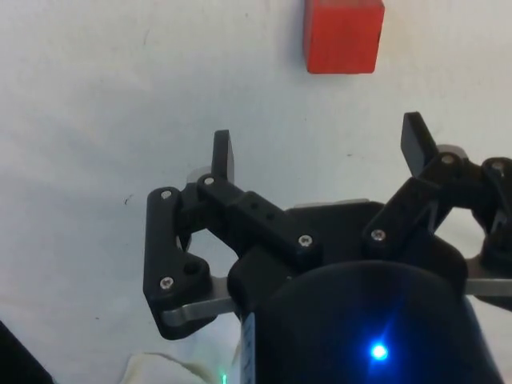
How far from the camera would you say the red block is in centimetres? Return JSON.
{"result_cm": 33.8}
